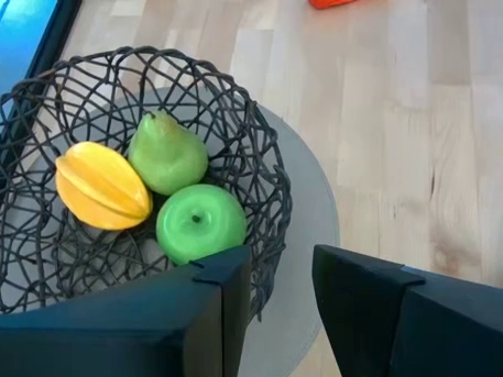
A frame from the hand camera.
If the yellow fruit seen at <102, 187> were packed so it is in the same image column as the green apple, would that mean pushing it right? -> Yes.
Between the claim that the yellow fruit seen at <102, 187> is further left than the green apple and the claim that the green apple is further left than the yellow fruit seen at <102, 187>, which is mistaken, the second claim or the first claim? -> The second claim.
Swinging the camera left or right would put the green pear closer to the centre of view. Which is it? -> Left.
